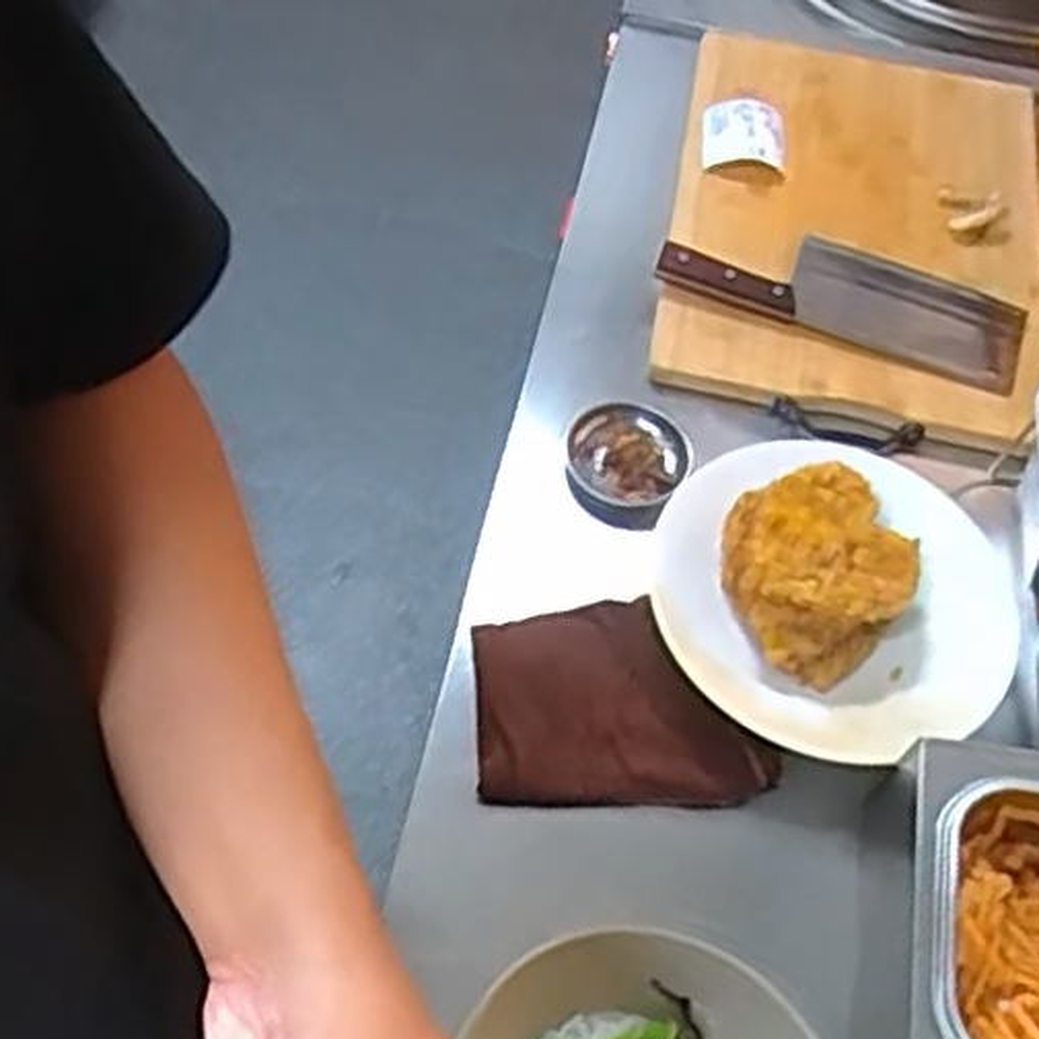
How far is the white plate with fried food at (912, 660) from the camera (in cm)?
82.6
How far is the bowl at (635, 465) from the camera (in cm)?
94.5
